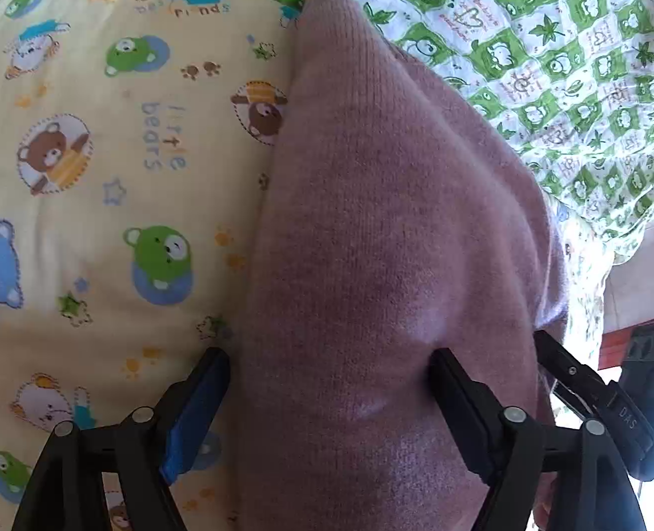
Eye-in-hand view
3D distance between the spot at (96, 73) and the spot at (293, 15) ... 3.9 inches
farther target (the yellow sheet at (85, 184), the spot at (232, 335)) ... the spot at (232, 335)
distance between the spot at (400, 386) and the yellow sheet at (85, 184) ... 4.6 inches
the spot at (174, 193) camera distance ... 3.5 inches
